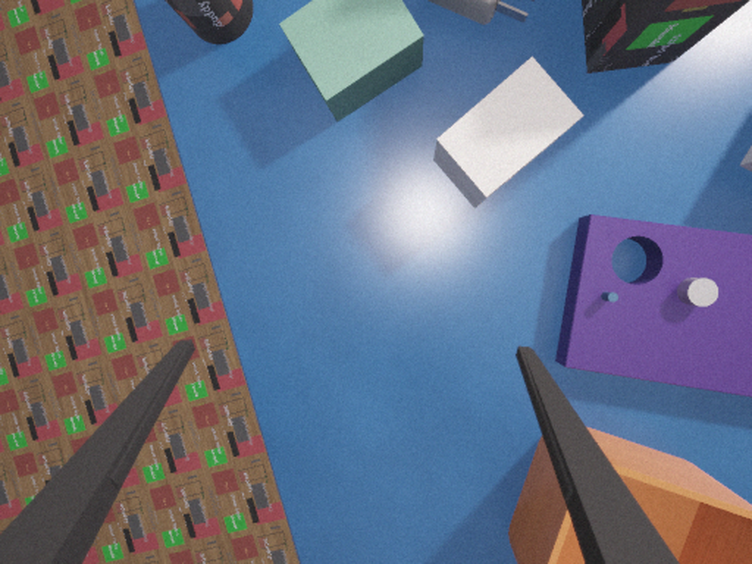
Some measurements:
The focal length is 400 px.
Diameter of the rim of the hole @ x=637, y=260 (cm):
3
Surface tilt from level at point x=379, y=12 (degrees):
0
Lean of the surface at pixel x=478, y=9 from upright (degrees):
0
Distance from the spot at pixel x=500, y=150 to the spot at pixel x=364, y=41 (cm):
9
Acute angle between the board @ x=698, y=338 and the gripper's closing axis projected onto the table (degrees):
7
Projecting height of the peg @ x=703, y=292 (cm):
1
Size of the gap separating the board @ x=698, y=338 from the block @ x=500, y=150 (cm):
4
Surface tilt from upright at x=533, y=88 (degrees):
90
